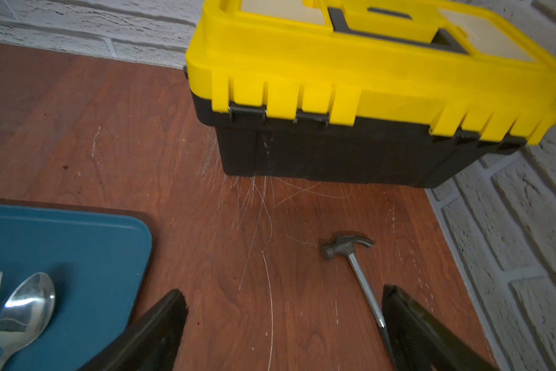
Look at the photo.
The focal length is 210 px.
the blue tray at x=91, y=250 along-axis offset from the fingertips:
96 mm
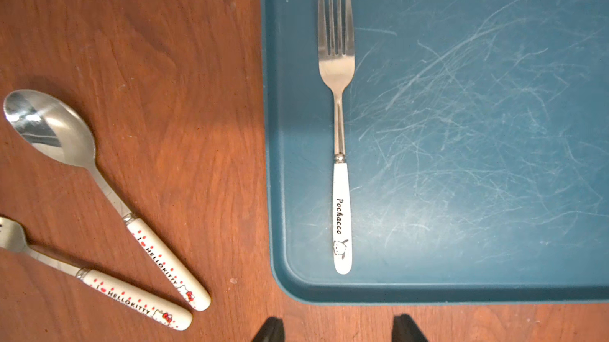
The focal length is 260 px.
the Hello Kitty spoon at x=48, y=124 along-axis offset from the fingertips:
90 mm
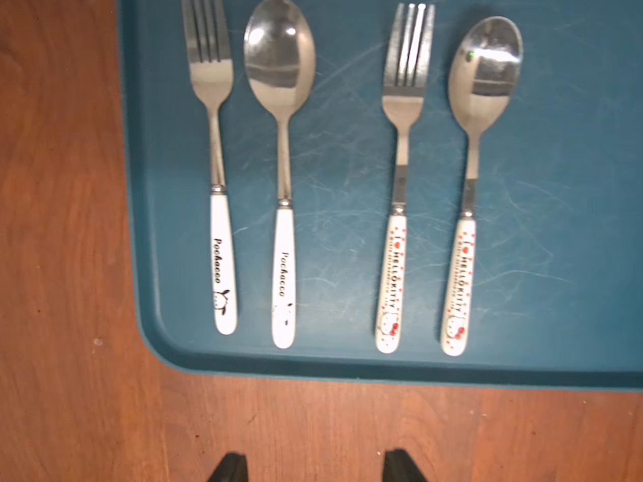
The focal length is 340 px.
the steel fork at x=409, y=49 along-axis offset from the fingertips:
153 mm
